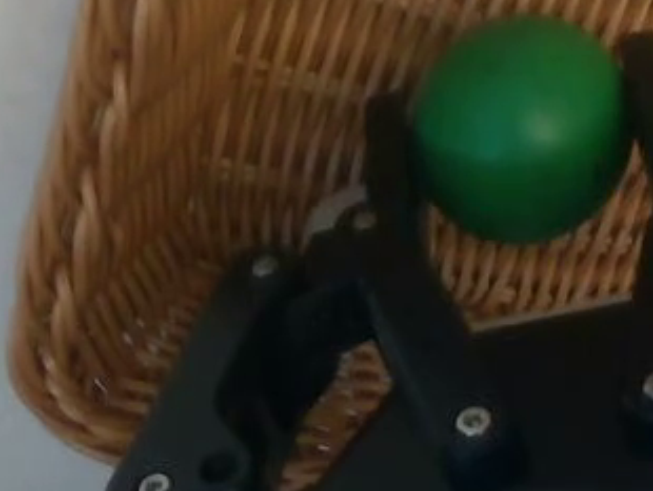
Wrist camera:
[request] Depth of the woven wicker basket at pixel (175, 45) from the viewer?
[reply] 25 centimeters from the camera.
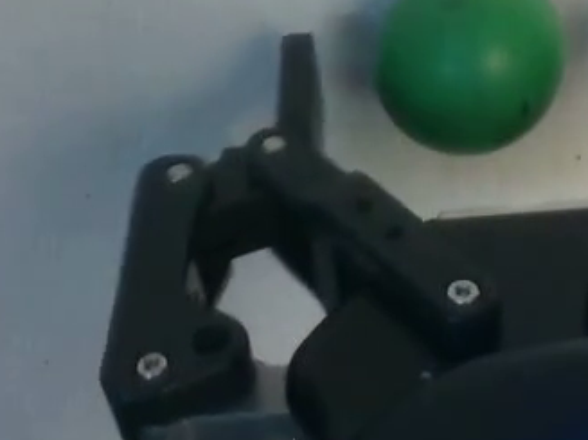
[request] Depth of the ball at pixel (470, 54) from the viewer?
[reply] 23 centimeters from the camera.
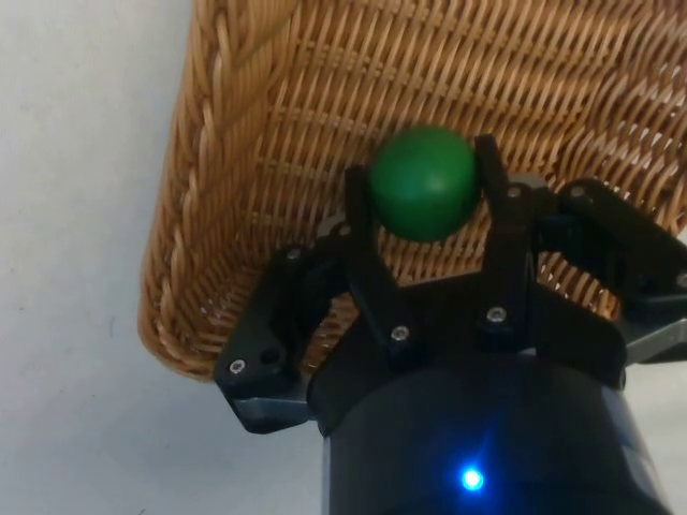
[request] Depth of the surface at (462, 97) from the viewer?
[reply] 27 centimeters from the camera.
